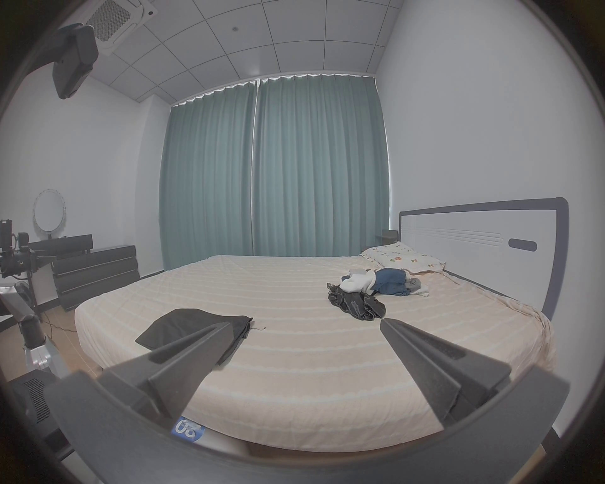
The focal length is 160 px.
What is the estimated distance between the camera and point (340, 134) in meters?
1.771

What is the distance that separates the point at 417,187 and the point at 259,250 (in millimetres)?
1853

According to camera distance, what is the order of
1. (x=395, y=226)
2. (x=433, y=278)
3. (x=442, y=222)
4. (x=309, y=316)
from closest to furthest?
(x=309, y=316) < (x=433, y=278) < (x=442, y=222) < (x=395, y=226)

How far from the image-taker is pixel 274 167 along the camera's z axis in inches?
74.13

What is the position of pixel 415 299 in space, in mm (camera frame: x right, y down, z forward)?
(509, 255, 620)

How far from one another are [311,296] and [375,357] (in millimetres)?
414

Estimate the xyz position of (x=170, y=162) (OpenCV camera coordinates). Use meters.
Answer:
(-2.062, -1.246, 1.962)

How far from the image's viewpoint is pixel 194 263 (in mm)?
1323

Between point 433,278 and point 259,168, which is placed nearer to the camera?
point 433,278

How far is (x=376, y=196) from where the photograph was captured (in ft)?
6.086

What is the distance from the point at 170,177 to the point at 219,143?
0.970 metres

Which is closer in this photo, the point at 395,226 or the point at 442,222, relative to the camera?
the point at 442,222

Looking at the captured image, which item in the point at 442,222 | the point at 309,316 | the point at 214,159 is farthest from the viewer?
the point at 214,159

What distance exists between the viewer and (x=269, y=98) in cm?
176.2

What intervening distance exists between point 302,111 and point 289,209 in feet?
4.336

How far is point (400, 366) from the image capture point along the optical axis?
11.68 inches

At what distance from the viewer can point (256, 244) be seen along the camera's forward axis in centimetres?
201.8

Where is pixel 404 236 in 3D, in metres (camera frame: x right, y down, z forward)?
(1.007, -0.059, 1.452)

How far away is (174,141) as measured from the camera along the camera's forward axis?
1.918 metres

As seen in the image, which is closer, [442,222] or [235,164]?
[442,222]

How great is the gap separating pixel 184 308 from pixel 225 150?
2075 millimetres

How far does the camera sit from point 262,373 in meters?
0.308

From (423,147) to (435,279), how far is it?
1.073 metres
